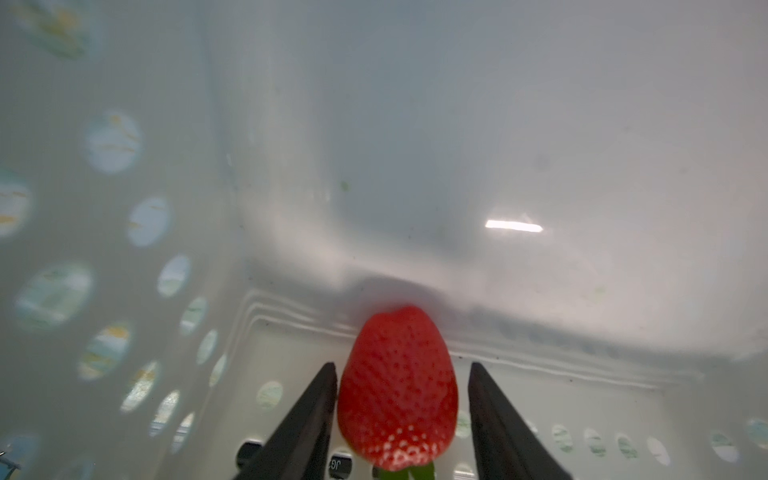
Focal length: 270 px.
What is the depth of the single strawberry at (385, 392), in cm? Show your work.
Actual span ≈ 3.9 cm
Edge pixels: (338, 392), (458, 392)
Span in the image = 458 - 338 = 120 px
Distance = focal length · actual span / span in the image = 270 · 3.9 / 120 = 8.8 cm
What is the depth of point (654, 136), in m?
0.061
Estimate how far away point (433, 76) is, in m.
0.056
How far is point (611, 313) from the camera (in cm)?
10.0
